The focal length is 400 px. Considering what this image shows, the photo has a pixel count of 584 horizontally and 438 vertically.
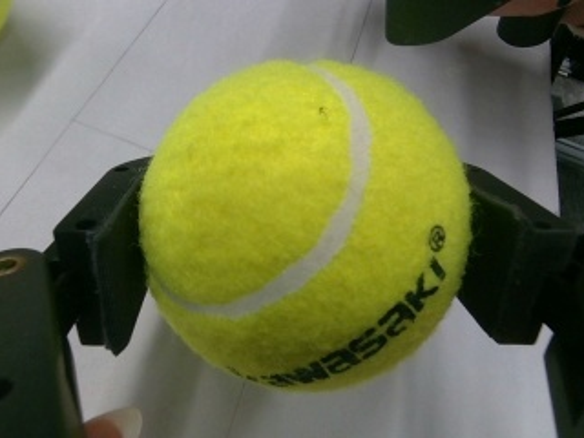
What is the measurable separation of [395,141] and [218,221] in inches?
1.03

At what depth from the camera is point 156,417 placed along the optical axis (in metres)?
0.106

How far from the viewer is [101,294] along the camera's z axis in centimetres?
6.3

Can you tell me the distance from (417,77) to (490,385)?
0.146 metres

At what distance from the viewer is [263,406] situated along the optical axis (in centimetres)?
11.5

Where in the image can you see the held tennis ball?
(303,223)

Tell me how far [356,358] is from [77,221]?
2.02 inches

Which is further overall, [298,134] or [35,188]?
[35,188]

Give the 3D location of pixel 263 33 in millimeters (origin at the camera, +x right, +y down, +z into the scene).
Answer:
(-14, -91, 192)

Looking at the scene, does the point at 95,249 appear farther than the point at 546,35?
No

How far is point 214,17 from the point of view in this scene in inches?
7.44

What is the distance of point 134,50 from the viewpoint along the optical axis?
6.57 inches

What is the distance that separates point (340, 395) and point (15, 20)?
195 millimetres

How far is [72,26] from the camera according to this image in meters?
0.164

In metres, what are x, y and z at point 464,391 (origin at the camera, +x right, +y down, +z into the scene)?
(0.056, 0.057, 0.133)

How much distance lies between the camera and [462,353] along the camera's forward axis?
0.139m

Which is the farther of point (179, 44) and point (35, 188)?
point (179, 44)

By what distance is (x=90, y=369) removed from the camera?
107mm
